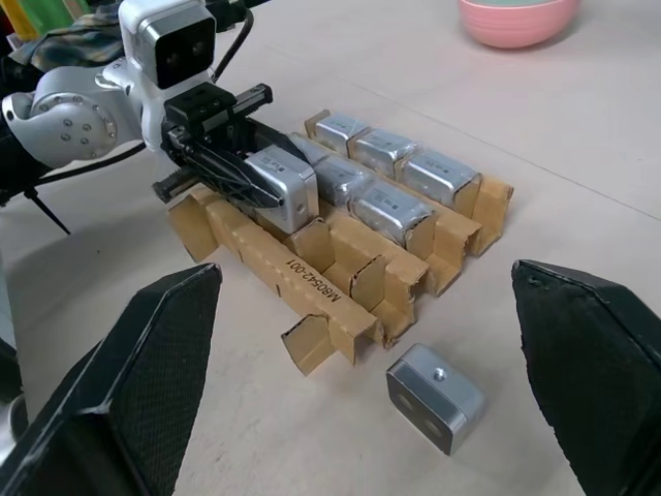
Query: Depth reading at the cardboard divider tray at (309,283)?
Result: The distance from the camera to the cardboard divider tray at (309,283) is 23.1 cm.
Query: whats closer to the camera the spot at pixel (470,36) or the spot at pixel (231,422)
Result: Looking at the spot at pixel (470,36) and the spot at pixel (231,422), what sits nearer the lens is the spot at pixel (231,422).
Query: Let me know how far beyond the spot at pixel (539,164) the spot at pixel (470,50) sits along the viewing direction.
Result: The additional distance from the camera to the spot at pixel (470,50), beyond the spot at pixel (539,164), is 14.5 cm.
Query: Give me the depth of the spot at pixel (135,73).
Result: By my estimate, the spot at pixel (135,73) is 24.9 cm from the camera.
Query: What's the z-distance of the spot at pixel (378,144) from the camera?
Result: The range from the camera to the spot at pixel (378,144) is 30.0 cm.
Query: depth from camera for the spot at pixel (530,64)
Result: Relative to the camera, the spot at pixel (530,64) sits at a depth of 42.3 cm.
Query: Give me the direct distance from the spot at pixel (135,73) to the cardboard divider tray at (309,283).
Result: The distance from the spot at pixel (135,73) to the cardboard divider tray at (309,283) is 16.8 cm.
